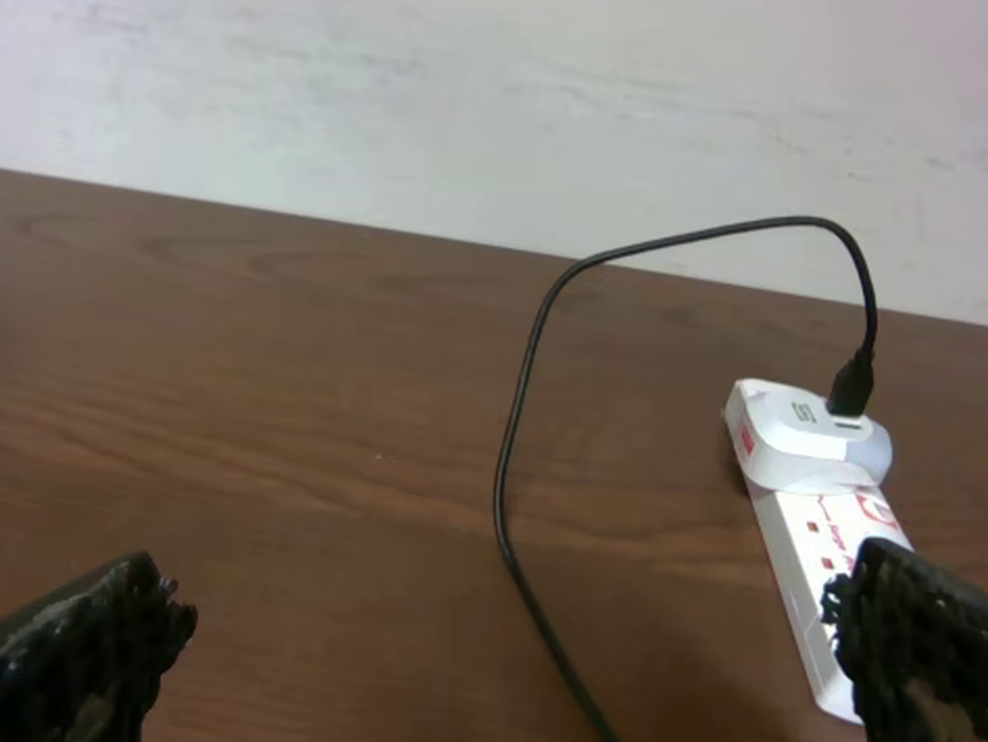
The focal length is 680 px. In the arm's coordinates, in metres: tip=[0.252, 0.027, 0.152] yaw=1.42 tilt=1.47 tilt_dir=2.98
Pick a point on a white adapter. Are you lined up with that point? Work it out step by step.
White adapter: pixel (816, 457)
Spot straight below the gripper: below the image
Error right in the image ~ 0.169 m
Error up in the image ~ 0.197 m
Image right, in the arm's axes = (cos(yaw), sin(yaw)) = (cos(1.42), sin(1.42)) = (0.150, 0.989)
Image up, in the arm's axes = (-sin(yaw), cos(yaw)) = (-0.989, 0.150)
Move = error right * image right + error up * image up = 0.169 * (0.150, 0.989) + 0.197 * (-0.989, 0.150) = (-0.169, 0.197) m
Target = tip + move = (0.252, 0.027) + (-0.169, 0.197) = (0.083, 0.224) m
Length of the move = sqrt((-0.169)**2 + 0.197**2) = 0.260 m
Lined up (within 0.02 m)? 0.260 >= 0.02, so no
